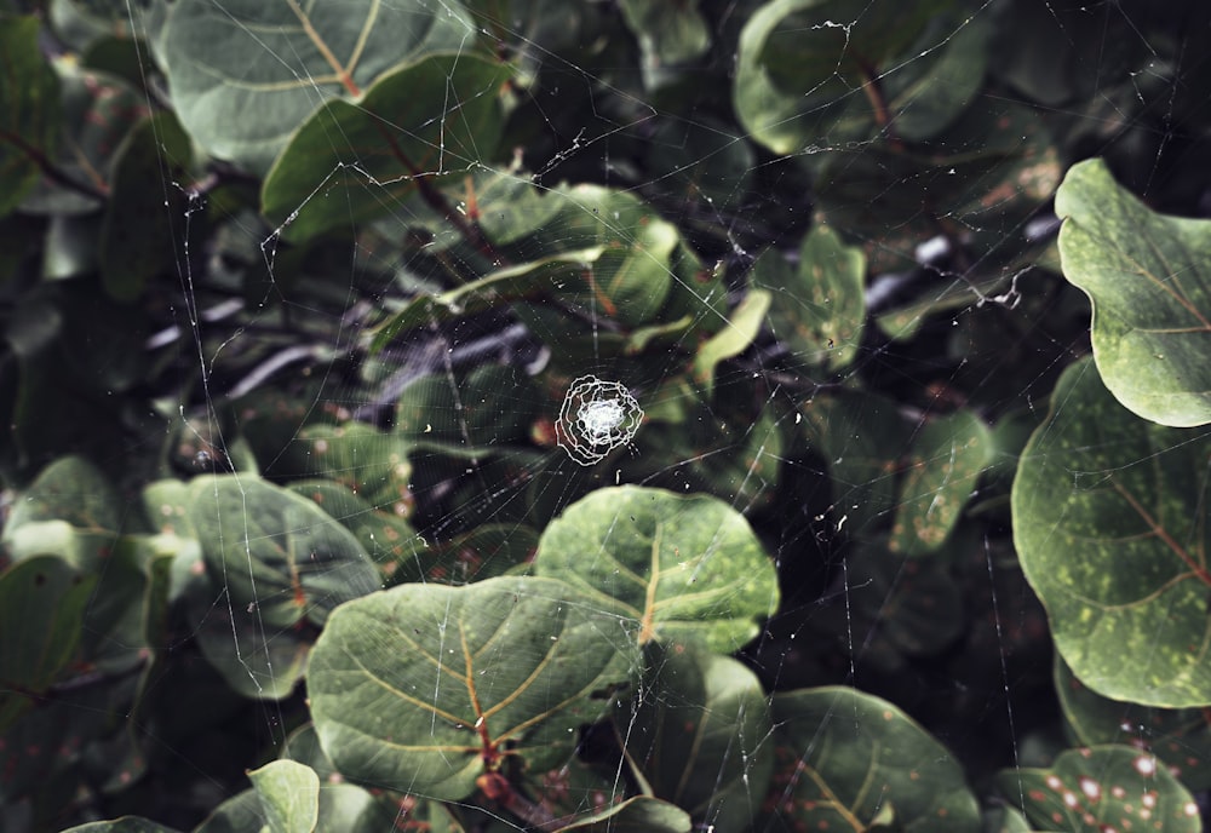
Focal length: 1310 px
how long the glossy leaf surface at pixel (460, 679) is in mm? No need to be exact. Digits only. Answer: 130
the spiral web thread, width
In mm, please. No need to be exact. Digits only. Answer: 37
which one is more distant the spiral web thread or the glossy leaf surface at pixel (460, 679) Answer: spiral web thread
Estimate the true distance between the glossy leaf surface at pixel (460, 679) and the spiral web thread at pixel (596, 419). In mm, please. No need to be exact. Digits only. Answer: 155
